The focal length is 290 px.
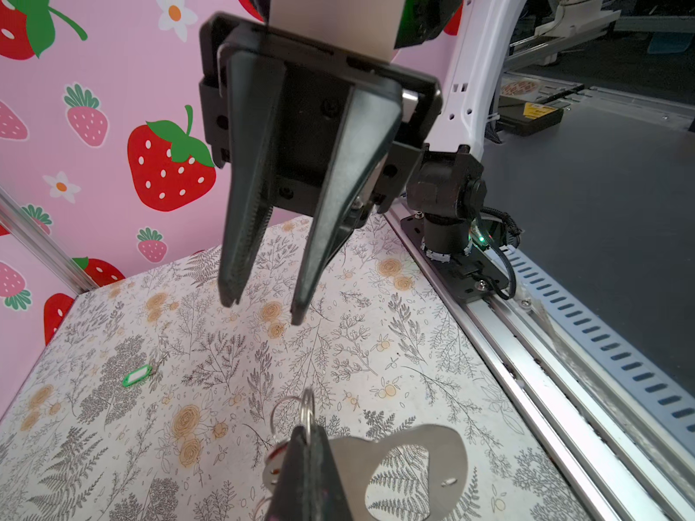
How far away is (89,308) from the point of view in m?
0.560

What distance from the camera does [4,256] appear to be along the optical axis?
501 millimetres

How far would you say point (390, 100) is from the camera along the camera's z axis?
0.113 m

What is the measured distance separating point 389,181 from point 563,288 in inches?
13.92

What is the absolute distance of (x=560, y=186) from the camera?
544 mm

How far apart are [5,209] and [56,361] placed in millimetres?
318

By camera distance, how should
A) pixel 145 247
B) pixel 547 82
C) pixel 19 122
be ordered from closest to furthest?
pixel 19 122, pixel 145 247, pixel 547 82

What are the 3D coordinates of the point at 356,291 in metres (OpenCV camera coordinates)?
(0.011, 0.047, 0.457)

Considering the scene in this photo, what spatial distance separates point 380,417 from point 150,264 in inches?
26.32

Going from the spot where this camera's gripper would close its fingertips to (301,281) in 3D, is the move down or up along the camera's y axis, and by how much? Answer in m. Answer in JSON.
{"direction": "up", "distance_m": 0.049}

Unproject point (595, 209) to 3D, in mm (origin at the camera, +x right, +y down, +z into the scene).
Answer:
(361, -69, 488)

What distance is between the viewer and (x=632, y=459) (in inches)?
10.57

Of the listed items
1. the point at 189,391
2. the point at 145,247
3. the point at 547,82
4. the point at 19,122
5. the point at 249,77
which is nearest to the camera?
the point at 249,77

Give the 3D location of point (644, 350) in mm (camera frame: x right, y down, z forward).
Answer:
(295, 86, 332)

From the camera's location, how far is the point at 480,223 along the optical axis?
0.475 meters

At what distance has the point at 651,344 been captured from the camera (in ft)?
1.100

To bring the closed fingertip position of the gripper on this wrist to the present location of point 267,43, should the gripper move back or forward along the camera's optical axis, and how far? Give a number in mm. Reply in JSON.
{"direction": "forward", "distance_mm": 20}

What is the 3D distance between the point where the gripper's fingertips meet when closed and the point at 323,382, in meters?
0.281

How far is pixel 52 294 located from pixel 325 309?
0.648m

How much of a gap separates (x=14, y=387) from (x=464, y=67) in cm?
86.0

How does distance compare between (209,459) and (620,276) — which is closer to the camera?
(209,459)

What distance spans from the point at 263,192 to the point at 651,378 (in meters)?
0.400

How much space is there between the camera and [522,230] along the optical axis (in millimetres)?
486

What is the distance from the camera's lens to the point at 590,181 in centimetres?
53.6

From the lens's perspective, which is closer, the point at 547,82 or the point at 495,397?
the point at 495,397

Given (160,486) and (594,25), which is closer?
(160,486)

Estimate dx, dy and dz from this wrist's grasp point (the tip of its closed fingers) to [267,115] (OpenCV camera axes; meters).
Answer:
(-0.015, -0.101, 0.008)
